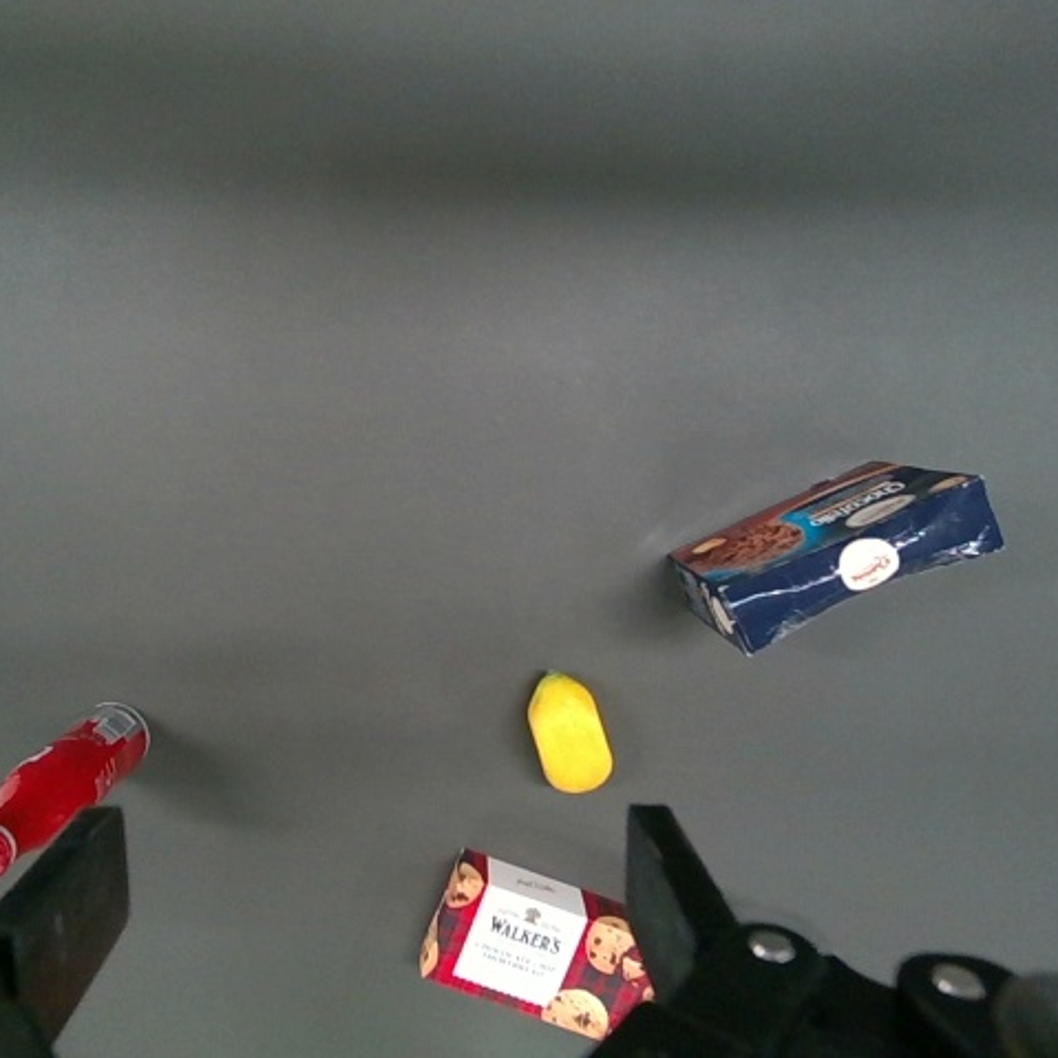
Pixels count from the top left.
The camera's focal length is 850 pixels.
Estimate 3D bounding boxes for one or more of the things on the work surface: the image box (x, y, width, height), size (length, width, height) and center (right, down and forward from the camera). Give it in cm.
- blue cookie box: [669, 477, 334, 177]; [16.5, 5.4, 11.4]; [17.7, 1.4, 56.1] cm

